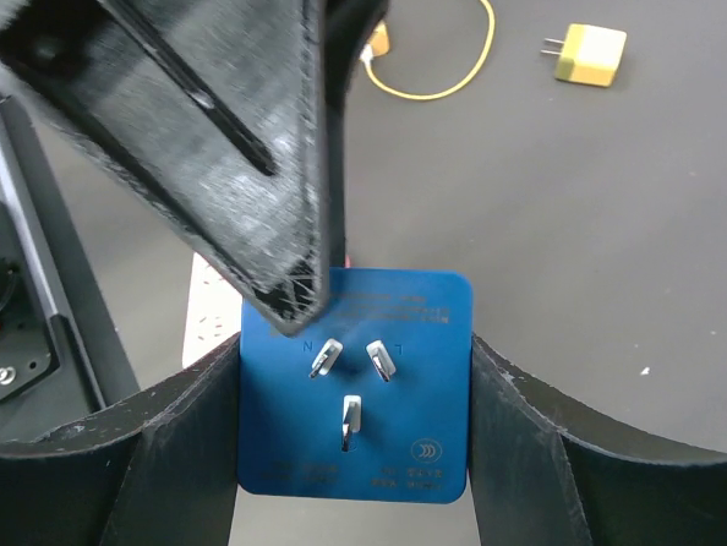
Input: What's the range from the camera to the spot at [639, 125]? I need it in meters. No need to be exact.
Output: 0.37 meters
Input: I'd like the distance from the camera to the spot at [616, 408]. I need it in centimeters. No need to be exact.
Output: 30 centimeters
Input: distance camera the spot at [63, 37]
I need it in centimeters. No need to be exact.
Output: 9 centimeters
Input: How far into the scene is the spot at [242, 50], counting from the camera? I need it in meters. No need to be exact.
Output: 0.10 meters
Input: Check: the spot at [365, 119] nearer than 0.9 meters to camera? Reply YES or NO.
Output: YES
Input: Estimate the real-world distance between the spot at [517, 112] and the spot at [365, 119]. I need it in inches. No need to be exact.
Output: 5 inches
